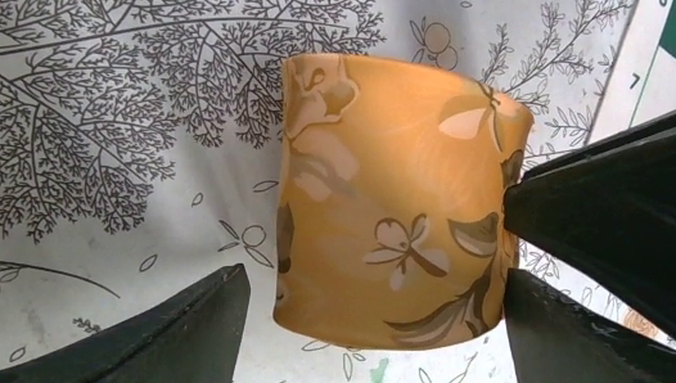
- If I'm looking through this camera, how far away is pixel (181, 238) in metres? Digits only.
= 0.155
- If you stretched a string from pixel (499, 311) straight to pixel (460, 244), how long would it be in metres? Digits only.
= 0.025
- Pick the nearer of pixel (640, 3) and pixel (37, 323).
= pixel (37, 323)
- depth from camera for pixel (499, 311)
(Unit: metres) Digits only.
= 0.135
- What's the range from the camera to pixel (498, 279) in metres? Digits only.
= 0.133
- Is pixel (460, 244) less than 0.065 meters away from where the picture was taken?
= No.
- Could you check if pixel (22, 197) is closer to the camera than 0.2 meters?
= Yes.
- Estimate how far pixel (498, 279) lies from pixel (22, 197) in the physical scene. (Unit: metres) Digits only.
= 0.117
